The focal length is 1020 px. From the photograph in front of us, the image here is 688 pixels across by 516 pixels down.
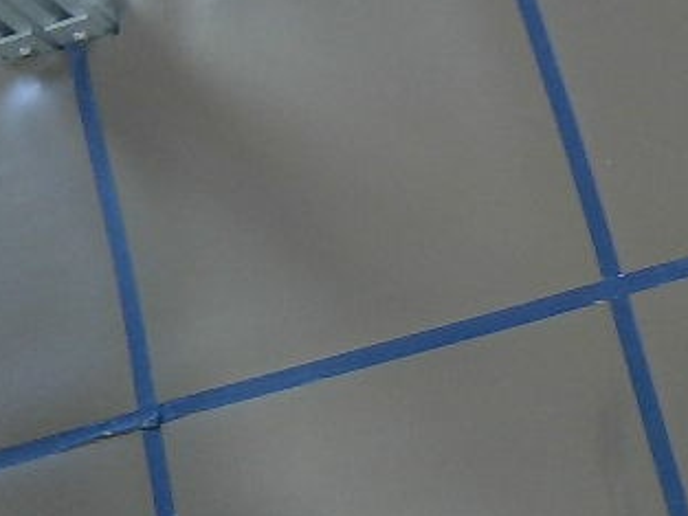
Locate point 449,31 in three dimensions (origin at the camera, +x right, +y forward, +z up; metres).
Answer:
(0.054, 0.530, 0.117)

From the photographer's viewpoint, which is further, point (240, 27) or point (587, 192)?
point (240, 27)

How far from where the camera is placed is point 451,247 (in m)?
0.505

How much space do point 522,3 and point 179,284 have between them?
0.228 m

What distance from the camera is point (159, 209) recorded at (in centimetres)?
55.4

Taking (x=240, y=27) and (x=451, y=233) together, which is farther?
(x=240, y=27)

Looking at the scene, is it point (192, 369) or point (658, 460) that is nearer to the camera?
point (658, 460)

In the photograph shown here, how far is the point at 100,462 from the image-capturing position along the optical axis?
1.750 ft

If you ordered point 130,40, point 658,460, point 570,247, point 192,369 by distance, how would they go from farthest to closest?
point 130,40 → point 192,369 → point 570,247 → point 658,460

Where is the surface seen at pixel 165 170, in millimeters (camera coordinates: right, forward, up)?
(-92, 558, 46)

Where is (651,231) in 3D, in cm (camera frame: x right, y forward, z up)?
(14.7, 47.8, 1.3)

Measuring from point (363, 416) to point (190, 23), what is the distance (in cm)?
23.4

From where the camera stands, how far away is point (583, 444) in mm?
466

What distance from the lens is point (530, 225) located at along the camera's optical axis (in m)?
0.496

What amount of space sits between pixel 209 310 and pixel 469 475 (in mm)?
158

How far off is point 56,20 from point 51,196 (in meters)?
0.092

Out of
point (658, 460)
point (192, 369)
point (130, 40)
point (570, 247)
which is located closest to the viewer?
point (658, 460)

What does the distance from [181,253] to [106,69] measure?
11.4cm

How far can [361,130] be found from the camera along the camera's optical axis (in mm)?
532

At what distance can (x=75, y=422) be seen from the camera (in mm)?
542

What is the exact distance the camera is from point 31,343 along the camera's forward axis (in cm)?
55.9

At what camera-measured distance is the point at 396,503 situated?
486mm

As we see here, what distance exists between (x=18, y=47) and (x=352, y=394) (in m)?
0.261
